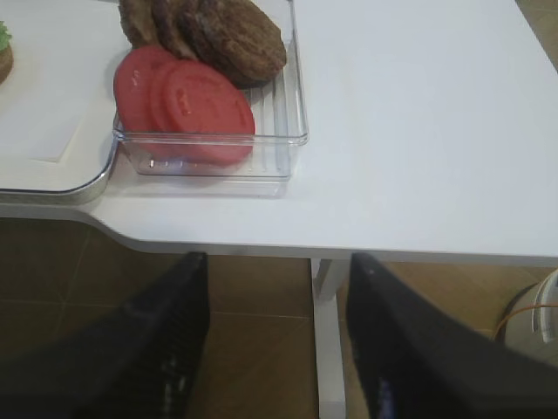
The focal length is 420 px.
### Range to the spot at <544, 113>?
0.410 meters

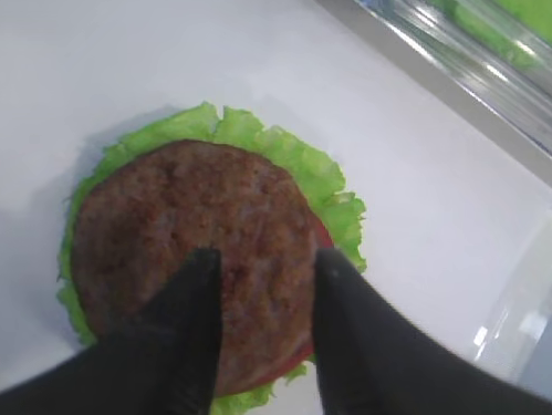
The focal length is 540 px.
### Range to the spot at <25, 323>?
0.206 meters

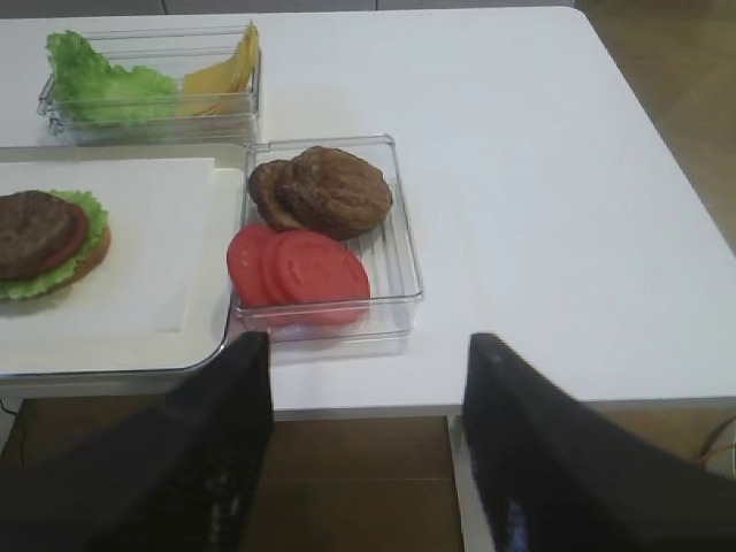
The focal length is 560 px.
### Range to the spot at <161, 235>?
0.487 meters

